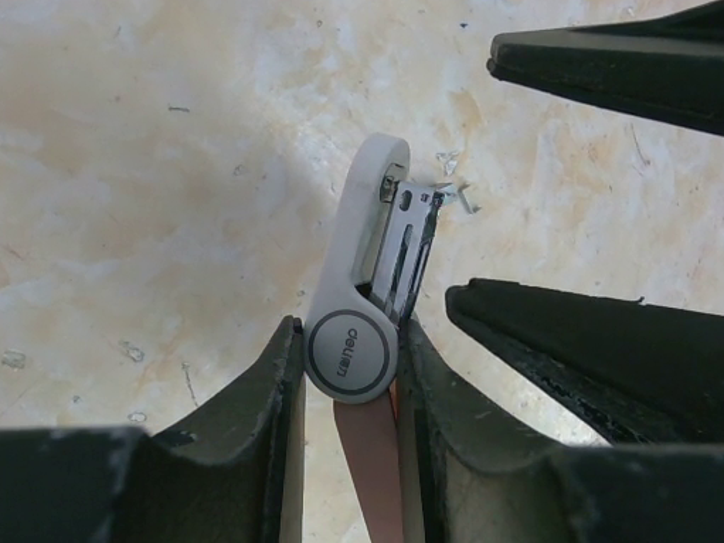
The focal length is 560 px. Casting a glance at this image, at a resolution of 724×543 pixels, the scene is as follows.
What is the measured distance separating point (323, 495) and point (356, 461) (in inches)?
4.60

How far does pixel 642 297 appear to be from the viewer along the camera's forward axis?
1.023ft

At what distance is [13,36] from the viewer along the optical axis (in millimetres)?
178

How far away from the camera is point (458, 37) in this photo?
0.810 feet

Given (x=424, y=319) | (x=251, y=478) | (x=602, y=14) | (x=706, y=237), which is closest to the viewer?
(x=251, y=478)

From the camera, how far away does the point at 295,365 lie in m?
0.111

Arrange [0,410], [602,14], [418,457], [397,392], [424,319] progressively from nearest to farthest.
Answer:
[418,457]
[397,392]
[0,410]
[424,319]
[602,14]

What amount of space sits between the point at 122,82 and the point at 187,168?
0.120 ft

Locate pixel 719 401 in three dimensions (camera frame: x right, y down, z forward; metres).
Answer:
(0.064, 0.023, 0.100)

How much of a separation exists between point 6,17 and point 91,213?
6.8cm

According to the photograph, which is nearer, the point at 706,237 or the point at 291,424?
the point at 291,424

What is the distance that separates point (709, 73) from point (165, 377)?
19.4cm

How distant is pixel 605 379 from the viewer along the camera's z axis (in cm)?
10.3

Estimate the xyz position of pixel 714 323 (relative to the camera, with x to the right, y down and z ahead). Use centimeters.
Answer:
(7.7, 1.1, 12.1)

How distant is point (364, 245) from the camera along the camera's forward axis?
0.135 meters

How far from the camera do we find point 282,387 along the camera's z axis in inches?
3.84

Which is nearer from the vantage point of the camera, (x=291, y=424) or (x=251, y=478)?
(x=251, y=478)

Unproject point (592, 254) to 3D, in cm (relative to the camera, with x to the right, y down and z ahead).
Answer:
(12.2, -0.9, 29.3)

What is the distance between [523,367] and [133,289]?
5.80 inches

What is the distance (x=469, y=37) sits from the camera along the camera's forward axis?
249 mm

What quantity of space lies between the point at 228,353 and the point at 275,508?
0.145 metres

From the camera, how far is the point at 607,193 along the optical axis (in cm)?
29.3

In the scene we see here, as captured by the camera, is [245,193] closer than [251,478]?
No
